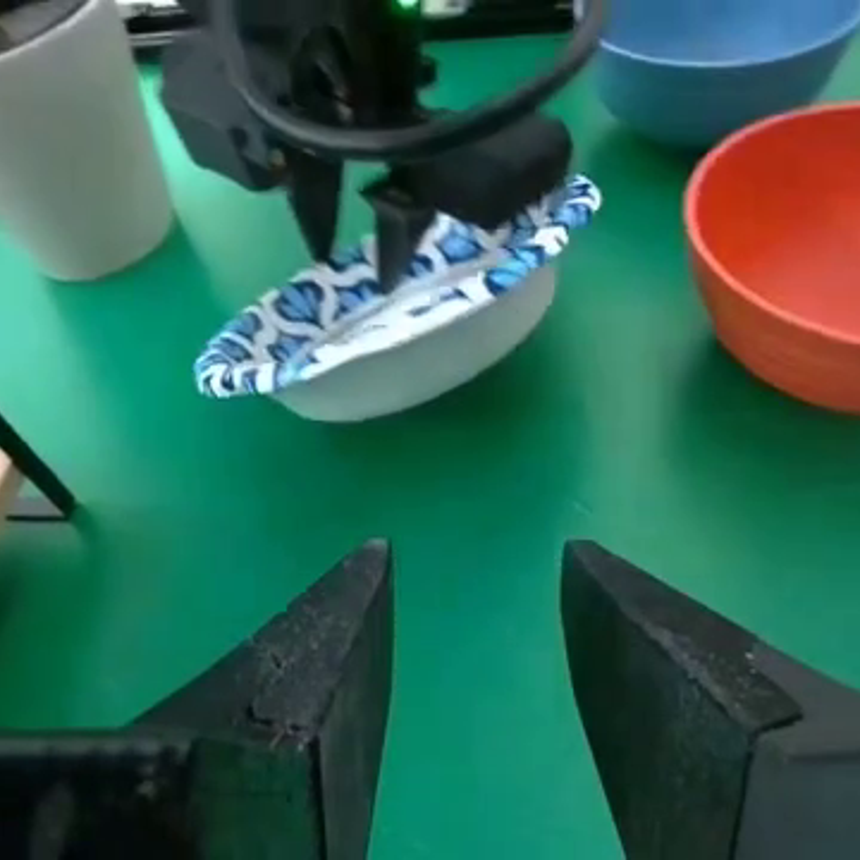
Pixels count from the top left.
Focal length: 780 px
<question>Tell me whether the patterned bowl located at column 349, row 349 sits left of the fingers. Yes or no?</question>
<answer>yes</answer>
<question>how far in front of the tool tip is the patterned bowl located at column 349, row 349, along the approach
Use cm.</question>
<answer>about 17.8cm</answer>
